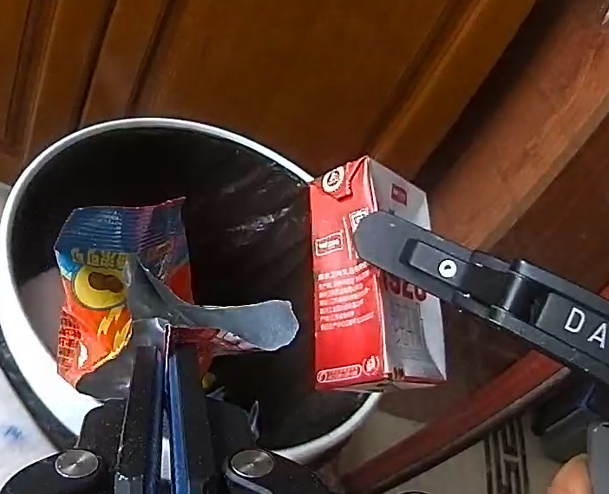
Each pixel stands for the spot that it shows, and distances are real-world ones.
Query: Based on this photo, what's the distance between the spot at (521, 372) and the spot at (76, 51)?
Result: It comes to 61 cm.
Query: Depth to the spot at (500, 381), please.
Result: That's 48 cm.
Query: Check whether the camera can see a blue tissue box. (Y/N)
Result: N
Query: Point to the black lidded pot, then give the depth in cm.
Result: I can't spot any black lidded pot.
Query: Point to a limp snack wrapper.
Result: (111, 297)
